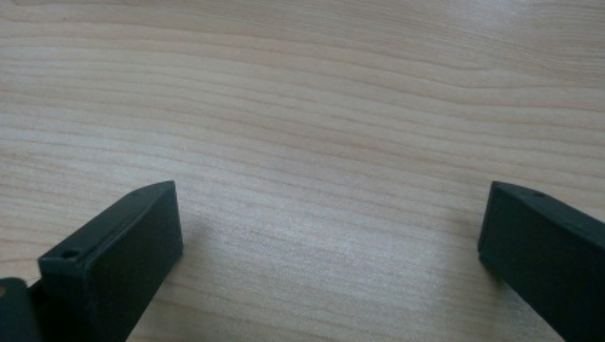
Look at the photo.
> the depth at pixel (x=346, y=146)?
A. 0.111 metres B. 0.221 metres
A
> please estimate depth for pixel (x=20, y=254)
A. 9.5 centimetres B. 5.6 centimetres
A
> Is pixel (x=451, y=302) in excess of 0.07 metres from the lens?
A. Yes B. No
A
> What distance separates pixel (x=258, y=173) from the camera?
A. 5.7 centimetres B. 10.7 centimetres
B
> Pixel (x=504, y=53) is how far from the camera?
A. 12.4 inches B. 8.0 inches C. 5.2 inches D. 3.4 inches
C
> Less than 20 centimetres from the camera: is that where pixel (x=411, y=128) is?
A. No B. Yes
B
